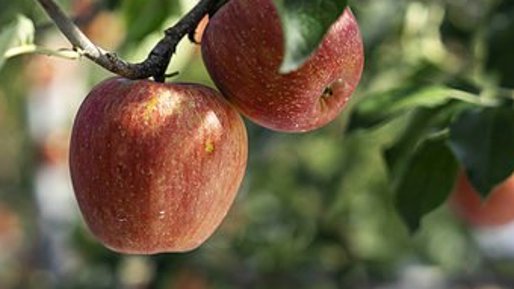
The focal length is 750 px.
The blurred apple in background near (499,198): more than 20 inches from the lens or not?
Yes
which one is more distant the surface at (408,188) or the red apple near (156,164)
surface at (408,188)
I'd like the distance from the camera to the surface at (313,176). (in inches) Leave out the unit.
34
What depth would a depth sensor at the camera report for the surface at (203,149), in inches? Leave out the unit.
12
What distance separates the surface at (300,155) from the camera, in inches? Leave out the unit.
36
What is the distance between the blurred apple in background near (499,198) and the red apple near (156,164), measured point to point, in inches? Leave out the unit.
20
